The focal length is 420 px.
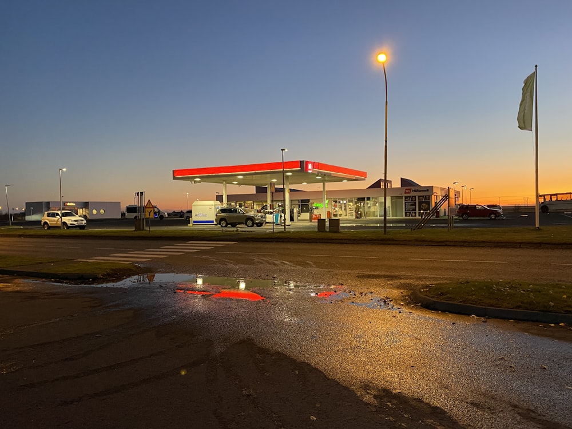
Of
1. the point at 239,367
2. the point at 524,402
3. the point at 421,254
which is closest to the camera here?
the point at 524,402

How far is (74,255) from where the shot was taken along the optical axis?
60.2ft

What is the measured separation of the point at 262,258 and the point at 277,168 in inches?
1057

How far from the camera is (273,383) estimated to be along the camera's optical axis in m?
4.44

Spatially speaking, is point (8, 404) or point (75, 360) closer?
point (8, 404)

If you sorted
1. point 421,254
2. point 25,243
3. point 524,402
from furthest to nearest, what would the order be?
point 25,243 → point 421,254 → point 524,402

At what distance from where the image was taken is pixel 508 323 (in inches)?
262

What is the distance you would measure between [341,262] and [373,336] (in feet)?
27.1

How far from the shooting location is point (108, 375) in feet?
15.6

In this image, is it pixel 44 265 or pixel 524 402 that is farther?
pixel 44 265

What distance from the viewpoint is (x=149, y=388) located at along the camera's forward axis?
4.39m

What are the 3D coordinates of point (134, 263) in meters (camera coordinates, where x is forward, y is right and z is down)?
(15.32, -5.51, 1.78)

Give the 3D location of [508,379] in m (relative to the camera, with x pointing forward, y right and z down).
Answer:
(4.46, 2.36, 1.75)

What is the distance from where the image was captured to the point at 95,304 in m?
8.65

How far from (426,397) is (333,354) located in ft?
4.77

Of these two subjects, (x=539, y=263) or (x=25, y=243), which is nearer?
(x=539, y=263)

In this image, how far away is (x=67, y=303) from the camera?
28.8ft

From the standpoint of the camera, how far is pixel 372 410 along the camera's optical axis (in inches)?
150

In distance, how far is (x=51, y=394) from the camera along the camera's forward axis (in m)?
4.26

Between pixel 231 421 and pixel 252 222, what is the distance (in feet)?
118

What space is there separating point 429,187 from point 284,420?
61.6 meters

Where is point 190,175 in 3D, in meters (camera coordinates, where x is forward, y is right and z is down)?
(46.28, -10.55, -4.25)

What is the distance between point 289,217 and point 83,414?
49407 millimetres
